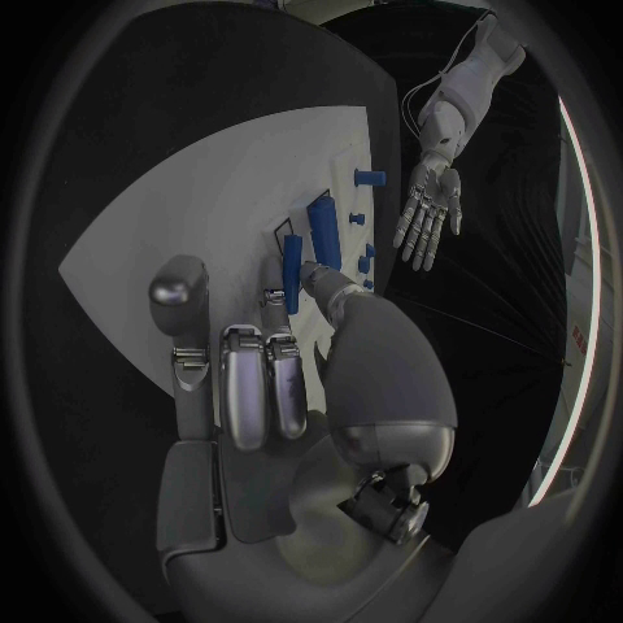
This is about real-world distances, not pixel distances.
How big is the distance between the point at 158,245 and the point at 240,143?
8.9 cm

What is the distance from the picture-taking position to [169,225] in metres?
0.086

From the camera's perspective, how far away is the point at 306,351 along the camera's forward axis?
0.769 feet

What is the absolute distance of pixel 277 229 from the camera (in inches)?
6.12

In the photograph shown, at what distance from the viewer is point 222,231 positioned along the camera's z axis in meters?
0.119

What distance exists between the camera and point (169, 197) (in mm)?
82

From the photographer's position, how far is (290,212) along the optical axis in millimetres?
163

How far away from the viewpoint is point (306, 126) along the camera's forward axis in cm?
15.6

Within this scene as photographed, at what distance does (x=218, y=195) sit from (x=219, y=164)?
0.77 inches

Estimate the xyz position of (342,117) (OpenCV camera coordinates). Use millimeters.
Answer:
(51, -233, 198)

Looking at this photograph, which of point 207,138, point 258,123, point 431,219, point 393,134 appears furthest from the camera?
point 393,134

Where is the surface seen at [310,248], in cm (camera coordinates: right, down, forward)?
(0.3, -5.6, 19.1)

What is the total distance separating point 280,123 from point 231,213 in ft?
0.300

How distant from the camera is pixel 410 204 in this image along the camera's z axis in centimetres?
27.2

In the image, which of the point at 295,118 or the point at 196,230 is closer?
the point at 196,230

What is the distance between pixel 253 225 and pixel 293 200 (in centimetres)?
5.4

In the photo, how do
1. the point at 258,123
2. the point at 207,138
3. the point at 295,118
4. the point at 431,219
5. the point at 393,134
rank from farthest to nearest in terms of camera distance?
the point at 393,134 > the point at 431,219 > the point at 295,118 > the point at 258,123 > the point at 207,138

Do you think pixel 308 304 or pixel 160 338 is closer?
pixel 160 338

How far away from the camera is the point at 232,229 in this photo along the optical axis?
0.412 feet

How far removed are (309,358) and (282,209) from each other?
16.6 cm

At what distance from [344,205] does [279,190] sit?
13.3 centimetres

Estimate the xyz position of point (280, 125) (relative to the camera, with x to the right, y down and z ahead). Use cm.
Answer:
(-2.6, -14.4, 13.2)

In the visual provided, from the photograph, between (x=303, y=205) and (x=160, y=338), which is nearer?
(x=160, y=338)
